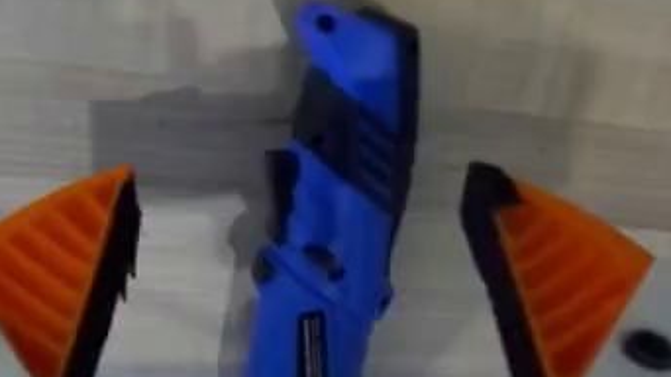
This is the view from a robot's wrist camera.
(1) What's the z-distance of the spot at pixel (197,46) from the camera? [metres]
Solution: 0.260 m
(2) Is the spot at pixel (607,44) nearer the camera than the spot at pixel (358,158) is? Answer yes or no.
Solution: No
(3) What depth does the camera see the spot at pixel (148,348) at? [metres]
Solution: 0.299 m
(4) How far from the camera would you say the spot at pixel (328,154) is? [metres]
Solution: 0.247 m
(5) Quick one: depth of the spot at pixel (275,287)? [metres]
Solution: 0.260 m
(6) How far away does the spot at pixel (273,299) sit from the point where this was shot? [metres]
Solution: 0.261 m
